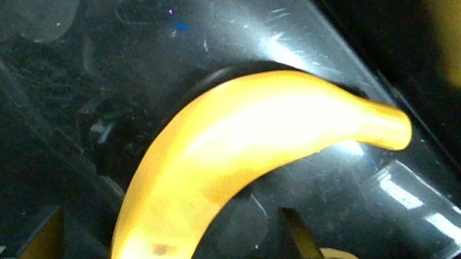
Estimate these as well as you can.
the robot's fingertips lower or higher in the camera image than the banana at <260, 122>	lower
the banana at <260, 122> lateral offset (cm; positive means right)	3.4
